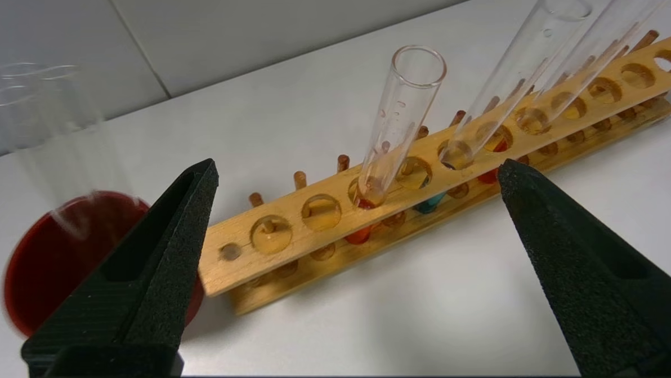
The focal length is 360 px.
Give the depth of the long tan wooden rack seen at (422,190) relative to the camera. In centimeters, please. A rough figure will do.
21 centimeters

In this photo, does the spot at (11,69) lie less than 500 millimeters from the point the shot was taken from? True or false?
true

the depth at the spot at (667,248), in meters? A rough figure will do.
0.28 meters

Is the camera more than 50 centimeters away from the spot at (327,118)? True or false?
false

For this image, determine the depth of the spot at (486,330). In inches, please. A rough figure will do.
10 inches

